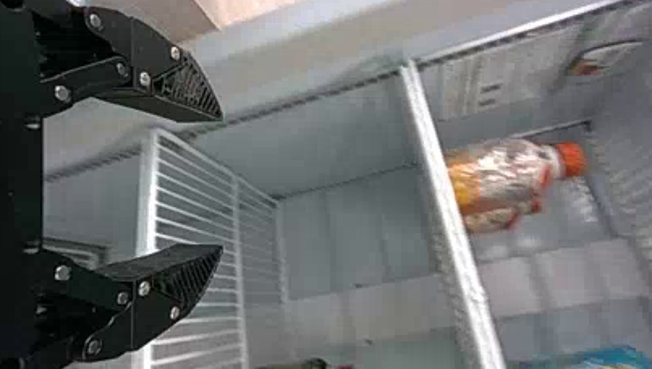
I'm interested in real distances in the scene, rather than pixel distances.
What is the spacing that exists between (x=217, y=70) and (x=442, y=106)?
11.05 inches

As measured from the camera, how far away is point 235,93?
0.37 metres

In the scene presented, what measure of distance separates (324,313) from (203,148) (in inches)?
13.62

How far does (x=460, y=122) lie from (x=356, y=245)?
0.930 ft

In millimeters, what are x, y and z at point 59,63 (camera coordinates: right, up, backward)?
(-81, 37, -109)

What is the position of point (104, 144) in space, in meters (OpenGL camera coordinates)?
(-0.262, 0.047, -0.421)

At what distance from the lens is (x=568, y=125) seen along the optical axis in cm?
56.2

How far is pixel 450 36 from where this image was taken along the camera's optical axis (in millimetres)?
335

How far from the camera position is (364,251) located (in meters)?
0.64

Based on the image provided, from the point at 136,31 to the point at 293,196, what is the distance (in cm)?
56.7

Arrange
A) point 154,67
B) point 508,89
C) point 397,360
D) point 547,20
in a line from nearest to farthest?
point 154,67
point 547,20
point 508,89
point 397,360

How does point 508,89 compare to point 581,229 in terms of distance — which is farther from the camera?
point 581,229

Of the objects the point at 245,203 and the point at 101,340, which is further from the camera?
the point at 245,203

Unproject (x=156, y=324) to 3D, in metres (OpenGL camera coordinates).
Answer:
(-0.066, -0.055, -0.139)

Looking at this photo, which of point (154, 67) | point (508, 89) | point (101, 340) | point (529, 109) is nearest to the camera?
point (101, 340)

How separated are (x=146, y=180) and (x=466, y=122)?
42.3 centimetres

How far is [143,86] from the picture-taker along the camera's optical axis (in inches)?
5.19

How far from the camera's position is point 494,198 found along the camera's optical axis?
1.066ft

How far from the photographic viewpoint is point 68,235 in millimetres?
701

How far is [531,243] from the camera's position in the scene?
0.56 meters

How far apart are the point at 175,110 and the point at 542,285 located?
57.2 cm

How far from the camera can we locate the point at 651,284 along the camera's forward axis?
484mm

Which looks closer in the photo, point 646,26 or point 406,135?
point 646,26
